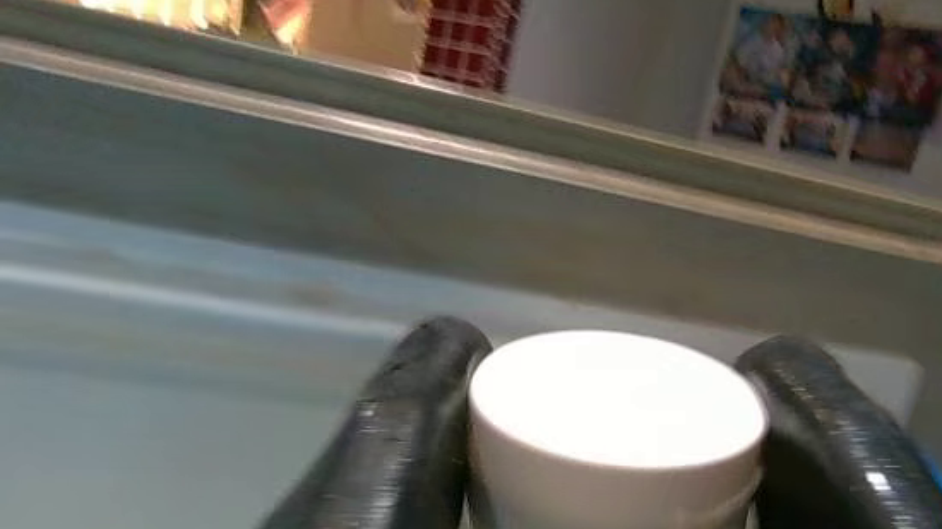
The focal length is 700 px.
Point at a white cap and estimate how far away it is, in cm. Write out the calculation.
Location: (614, 437)
Endpoints: (471, 464), (756, 464)
Size in pixels = 756 − 471 = 285 px
Actual size ≈ 3.1 cm
Distance = focal length × actual size ÷ size in pixels = 700 × 3.1 ÷ 285 = 7.6 cm
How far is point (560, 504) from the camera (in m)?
0.070
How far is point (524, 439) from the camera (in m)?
0.072
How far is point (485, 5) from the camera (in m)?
1.168
